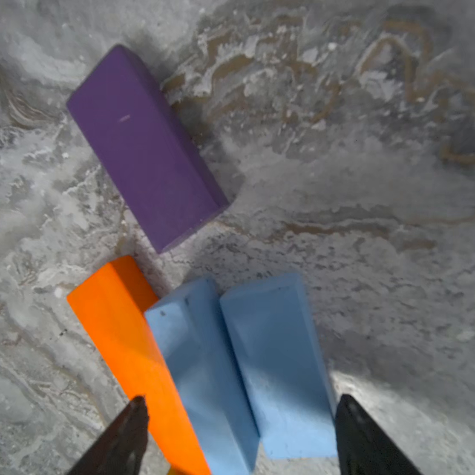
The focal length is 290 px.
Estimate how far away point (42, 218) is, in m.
0.13
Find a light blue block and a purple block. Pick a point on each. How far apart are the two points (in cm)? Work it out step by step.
Light blue block: pixel (266, 309), depth ≈ 9.3 cm
Purple block: pixel (124, 116), depth ≈ 9.5 cm
Gap in the image plane ≈ 7.6 cm
Depth gap = 9.5 − 9.3 = 0.2 cm
Straight-line distance = √(gap in the image plane² + depth gap²) = √(7.6² + 0.2²) = 7.6 cm
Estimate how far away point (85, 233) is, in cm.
12.3
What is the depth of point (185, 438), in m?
0.11
